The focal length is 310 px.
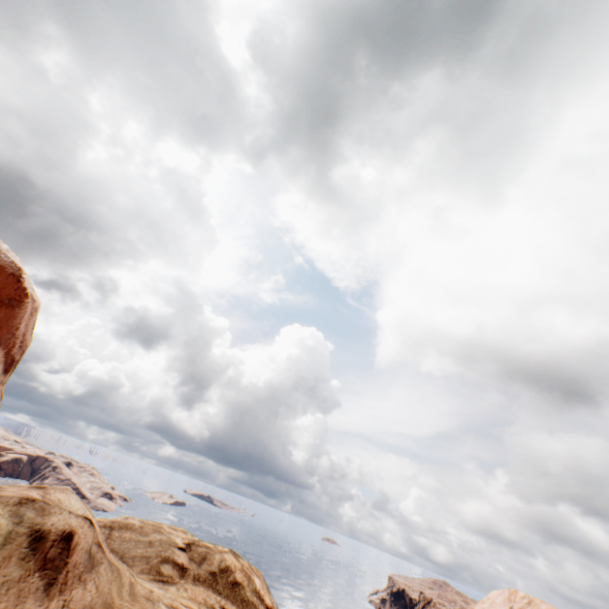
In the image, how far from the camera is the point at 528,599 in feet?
154

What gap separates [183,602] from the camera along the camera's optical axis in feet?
19.7

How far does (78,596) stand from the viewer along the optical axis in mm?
4581

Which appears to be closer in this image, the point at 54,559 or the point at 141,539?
the point at 54,559

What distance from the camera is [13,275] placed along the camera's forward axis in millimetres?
5111

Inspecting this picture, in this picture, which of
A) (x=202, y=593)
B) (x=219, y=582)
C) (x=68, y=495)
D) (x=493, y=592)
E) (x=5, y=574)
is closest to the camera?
(x=5, y=574)

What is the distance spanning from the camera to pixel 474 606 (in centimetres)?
5228

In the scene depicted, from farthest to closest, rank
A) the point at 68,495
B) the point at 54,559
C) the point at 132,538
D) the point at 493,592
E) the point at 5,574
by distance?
the point at 493,592 > the point at 132,538 > the point at 68,495 > the point at 54,559 > the point at 5,574

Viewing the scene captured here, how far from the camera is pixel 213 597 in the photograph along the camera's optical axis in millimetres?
6880

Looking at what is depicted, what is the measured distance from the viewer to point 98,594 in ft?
15.7

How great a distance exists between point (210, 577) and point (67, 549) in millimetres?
4017

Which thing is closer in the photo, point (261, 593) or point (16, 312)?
point (16, 312)

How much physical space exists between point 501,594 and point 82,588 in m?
72.1

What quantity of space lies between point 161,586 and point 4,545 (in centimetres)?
354

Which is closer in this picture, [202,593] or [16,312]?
[16,312]

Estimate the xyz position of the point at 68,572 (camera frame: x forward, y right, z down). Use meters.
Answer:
(4.72, -3.60, 4.08)

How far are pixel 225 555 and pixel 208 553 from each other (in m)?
0.48

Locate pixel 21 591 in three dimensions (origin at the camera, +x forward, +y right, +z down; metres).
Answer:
(4.13, -3.77, 3.81)

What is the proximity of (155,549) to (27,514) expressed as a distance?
12.4 ft

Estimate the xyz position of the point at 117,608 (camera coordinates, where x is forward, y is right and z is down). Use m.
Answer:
(4.81, -2.90, 4.70)

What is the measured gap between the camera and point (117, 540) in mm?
7863

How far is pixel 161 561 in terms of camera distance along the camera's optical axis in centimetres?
729

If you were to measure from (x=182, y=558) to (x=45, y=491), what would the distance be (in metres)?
3.63
